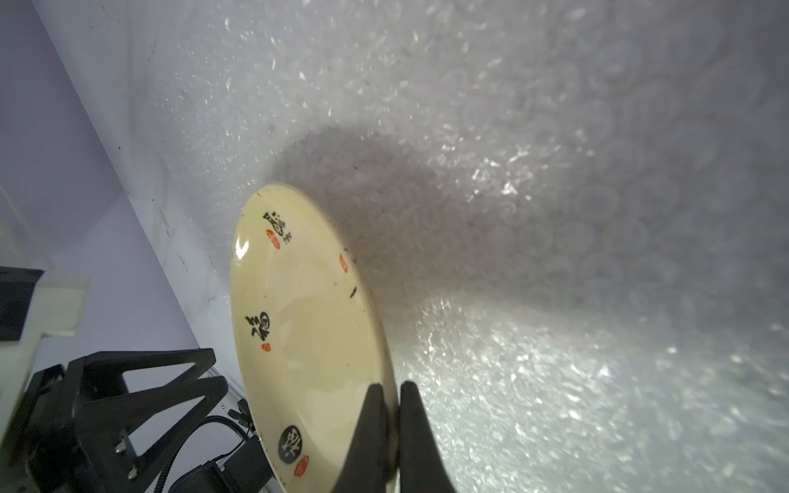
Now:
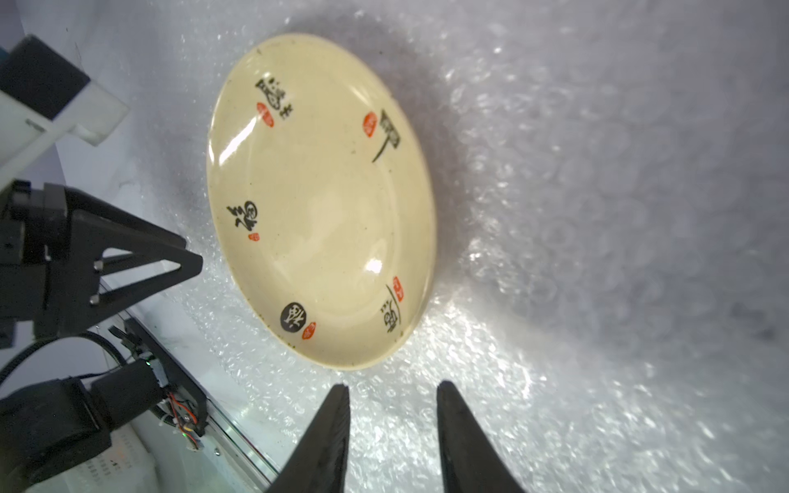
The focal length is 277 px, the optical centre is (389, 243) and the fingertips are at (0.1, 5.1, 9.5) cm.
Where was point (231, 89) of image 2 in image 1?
[245, 220]
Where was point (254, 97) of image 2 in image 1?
[264, 225]
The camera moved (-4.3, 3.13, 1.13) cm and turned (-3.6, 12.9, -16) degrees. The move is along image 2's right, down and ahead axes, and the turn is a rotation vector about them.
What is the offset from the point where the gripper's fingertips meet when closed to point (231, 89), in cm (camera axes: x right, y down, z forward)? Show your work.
In image 1: (245, 220)
Lens distortion: small, but non-square pixels can throw off triangulation
Depth by eye ≈ 14.4 cm
Right of the camera ≈ -8.3 cm
Down from the camera ≈ -7.5 cm
From the fingertips = (right, down, depth) - fingertips = (-8.3, -7.5, 14.4) - (0.1, 5.1, 9.5) = (-8.4, -12.6, 4.9) cm
Is that point where the fingertips would close? no
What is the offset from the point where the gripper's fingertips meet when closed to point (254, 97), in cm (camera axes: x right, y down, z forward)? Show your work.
In image 1: (264, 225)
Lens distortion: small, but non-square pixels can throw off triangulation
Depth by eye ≈ 14.1 cm
Right of the camera ≈ -6.9 cm
Down from the camera ≈ -6.9 cm
From the fingertips = (right, down, depth) - fingertips = (-6.9, -6.9, 14.1) - (0.1, 5.1, 9.5) = (-7.0, -12.0, 4.6) cm
Is that point where the fingertips would close? no
